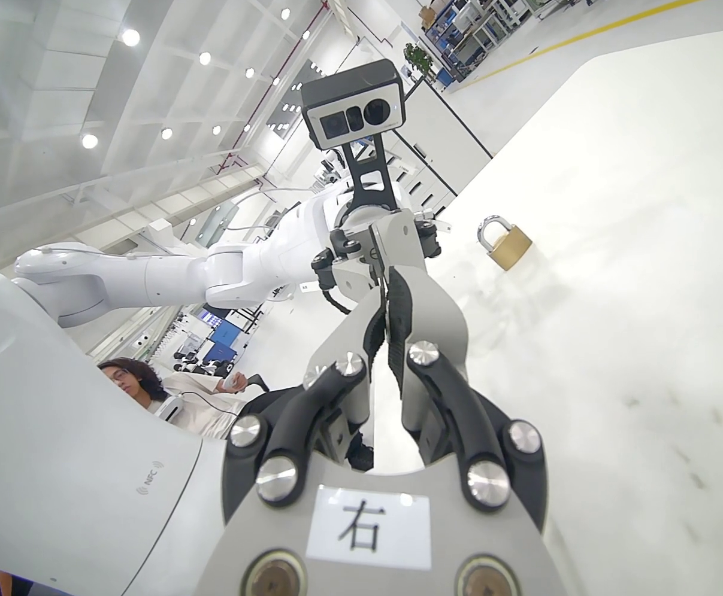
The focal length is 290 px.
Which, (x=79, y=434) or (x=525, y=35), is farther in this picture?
(x=525, y=35)

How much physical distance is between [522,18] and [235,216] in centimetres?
645.1

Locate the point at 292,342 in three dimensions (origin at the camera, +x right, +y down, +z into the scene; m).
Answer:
(-0.961, 0.609, 4.038)

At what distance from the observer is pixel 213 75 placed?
14.134 feet

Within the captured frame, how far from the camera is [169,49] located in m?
3.322

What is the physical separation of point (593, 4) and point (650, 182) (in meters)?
4.330

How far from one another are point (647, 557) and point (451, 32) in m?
6.743

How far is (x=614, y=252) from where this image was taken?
225 mm

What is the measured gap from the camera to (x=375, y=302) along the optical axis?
0.129 metres

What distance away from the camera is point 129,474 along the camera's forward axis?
309 mm

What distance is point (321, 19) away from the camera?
5.156 m

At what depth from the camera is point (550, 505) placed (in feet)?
0.567

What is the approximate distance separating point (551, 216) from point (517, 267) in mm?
72

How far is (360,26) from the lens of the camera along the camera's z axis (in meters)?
5.197

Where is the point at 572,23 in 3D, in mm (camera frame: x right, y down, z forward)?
(2289, -2981, 2605)

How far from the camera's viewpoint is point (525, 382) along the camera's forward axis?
0.237 meters

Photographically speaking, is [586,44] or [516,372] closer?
[516,372]

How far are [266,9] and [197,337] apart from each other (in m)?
5.463

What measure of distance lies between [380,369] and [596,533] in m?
0.328

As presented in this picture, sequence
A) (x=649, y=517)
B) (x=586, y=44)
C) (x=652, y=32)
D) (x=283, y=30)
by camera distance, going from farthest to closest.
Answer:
(x=283, y=30) > (x=586, y=44) > (x=652, y=32) > (x=649, y=517)

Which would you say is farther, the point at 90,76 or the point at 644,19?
the point at 90,76

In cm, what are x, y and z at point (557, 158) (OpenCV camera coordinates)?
(26.8, -19.1, 36.0)

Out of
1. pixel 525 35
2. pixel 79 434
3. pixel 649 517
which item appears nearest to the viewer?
pixel 649 517
